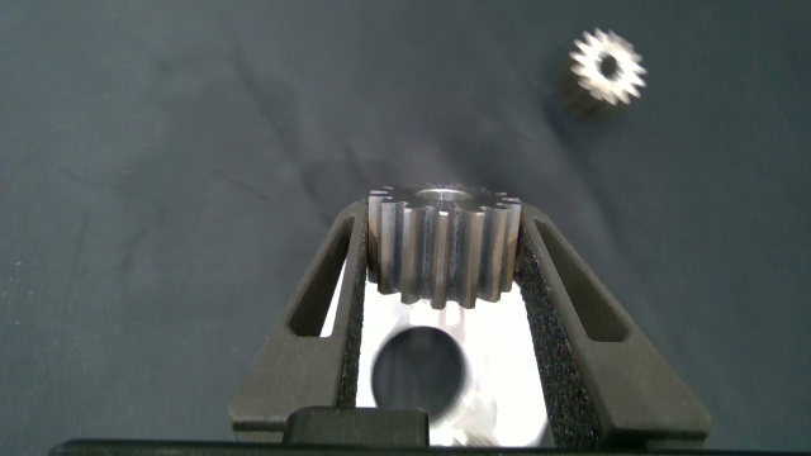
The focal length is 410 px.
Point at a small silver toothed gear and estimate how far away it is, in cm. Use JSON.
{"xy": [444, 228], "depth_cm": 10.1}
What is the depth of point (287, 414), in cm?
6.3
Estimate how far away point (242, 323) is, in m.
0.198
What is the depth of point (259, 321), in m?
0.200
